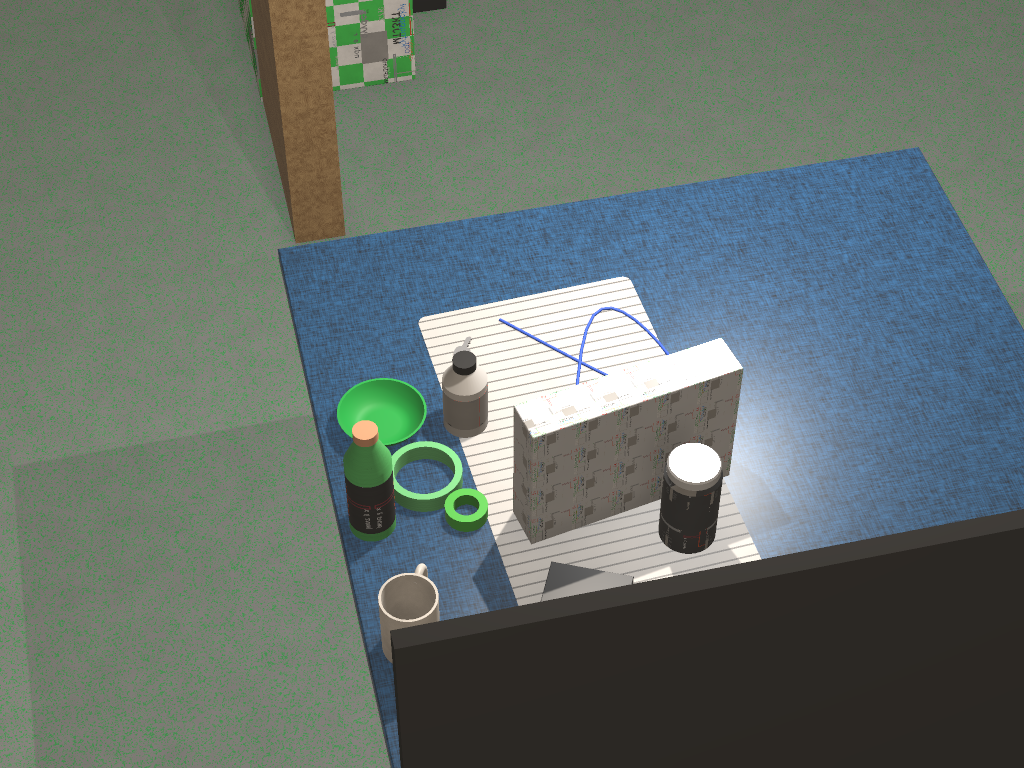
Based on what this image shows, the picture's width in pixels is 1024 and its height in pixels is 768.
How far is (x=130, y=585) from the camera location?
3.357 m

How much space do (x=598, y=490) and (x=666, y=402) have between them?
0.147 m

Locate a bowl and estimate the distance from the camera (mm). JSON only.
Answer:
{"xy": [383, 408], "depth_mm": 2463}

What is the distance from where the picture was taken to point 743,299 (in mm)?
2602

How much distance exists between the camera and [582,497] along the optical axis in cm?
229.5

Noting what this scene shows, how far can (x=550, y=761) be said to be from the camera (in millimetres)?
1838

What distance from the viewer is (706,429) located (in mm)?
2303

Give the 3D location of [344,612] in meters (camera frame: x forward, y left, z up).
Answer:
(3.319, 0.290, -0.396)

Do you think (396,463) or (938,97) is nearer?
(396,463)

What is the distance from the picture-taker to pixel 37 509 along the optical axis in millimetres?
3471

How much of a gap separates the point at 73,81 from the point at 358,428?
2.343 meters

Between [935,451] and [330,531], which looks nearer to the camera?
[935,451]

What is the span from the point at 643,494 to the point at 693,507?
0.118 meters

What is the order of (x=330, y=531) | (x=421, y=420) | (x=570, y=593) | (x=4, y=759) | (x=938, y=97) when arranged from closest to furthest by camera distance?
1. (x=570, y=593)
2. (x=421, y=420)
3. (x=4, y=759)
4. (x=330, y=531)
5. (x=938, y=97)

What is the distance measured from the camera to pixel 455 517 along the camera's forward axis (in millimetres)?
2324

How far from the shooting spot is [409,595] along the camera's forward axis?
2.205 m

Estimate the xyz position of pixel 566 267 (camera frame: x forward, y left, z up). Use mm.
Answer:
(2644, -75, 161)

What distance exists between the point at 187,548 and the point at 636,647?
5.976 feet
